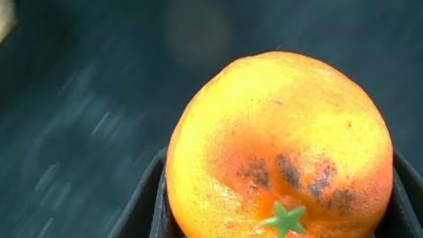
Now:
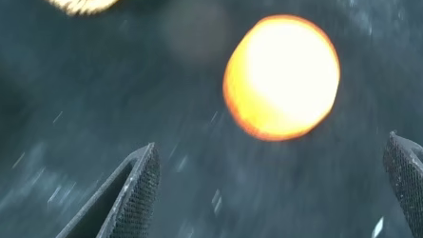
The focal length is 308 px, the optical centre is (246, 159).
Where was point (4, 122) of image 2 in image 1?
[51, 47]
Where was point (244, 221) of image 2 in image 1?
hidden
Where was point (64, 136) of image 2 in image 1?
[109, 67]
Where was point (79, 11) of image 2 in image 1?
out of view
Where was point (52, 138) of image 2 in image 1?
[98, 68]
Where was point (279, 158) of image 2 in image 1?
hidden
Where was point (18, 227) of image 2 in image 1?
[62, 155]
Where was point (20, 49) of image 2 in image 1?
out of view
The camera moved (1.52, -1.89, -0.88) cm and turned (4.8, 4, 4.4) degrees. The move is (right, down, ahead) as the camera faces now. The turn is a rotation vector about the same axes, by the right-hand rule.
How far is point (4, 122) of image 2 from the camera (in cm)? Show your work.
Match in image 1: (51, 47)
Lens distortion: small
With the camera's turn undone = (51, 47) rotated by (-4.8, -4, -4.4) degrees = (18, 87)
Shift in y = 87 - 122 = -35 px
Pixels from centre = 87 - 159 = -72 px
Depth = (focal length * move down - pixels from centre * move ahead) / shift = (308 * (-1.89) - (-72) * (-0.88)) / (-35) = (-582.12 - 63.36) / (-35) = -645.48 / (-35) = 18.4 cm
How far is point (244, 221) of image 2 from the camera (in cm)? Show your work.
Match in image 1: hidden, so can't triangulate
Estimated depth ≈ 22.7 cm
